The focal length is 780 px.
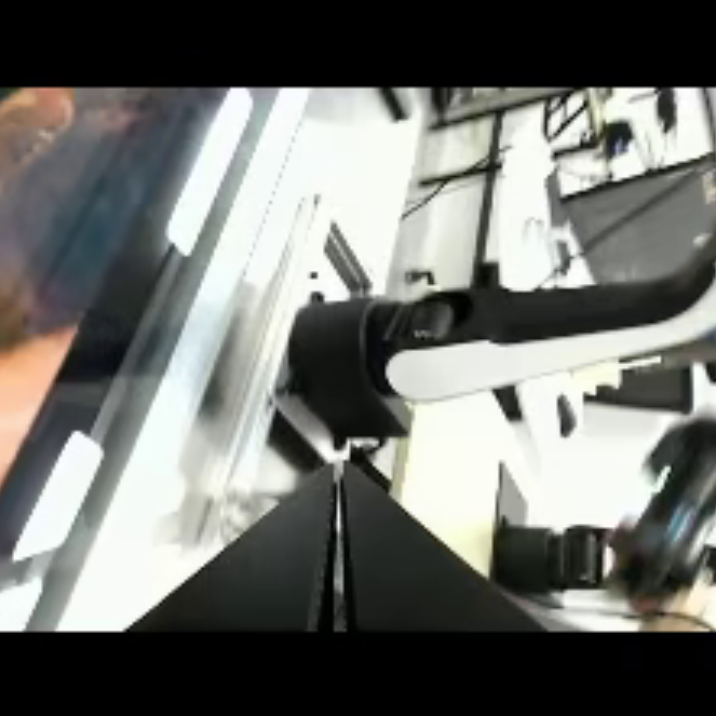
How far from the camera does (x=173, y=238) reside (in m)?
0.566

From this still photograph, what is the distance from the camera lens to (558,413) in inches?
69.61

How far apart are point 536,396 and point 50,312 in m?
1.223

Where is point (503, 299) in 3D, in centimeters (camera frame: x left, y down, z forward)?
(-10.9, -4.4, 58.7)

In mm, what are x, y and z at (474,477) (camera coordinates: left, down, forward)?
(-154, 159, 1032)

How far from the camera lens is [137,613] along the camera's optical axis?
1.630 ft

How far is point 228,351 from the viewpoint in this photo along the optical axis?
614mm

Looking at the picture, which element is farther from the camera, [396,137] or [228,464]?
[396,137]

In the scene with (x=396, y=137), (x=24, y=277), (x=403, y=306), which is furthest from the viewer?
(x=396, y=137)

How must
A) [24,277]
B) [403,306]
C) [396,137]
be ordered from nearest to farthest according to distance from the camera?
[24,277] → [403,306] → [396,137]

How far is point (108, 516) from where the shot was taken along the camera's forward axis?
479 millimetres

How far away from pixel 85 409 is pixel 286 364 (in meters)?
0.202

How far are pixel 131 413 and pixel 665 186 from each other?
1.087m

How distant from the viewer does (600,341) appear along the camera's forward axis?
54.8 cm

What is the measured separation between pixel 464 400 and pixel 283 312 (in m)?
0.425

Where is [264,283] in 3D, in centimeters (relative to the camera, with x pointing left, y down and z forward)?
(8.1, -6.4, 67.1)

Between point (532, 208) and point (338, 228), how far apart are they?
95.1cm

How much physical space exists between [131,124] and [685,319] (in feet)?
1.296

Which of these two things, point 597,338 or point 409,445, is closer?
point 597,338

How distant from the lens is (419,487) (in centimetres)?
85.4

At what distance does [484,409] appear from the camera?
110.0 cm

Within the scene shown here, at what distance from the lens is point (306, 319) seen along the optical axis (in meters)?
0.660

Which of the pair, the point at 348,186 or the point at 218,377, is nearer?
the point at 218,377
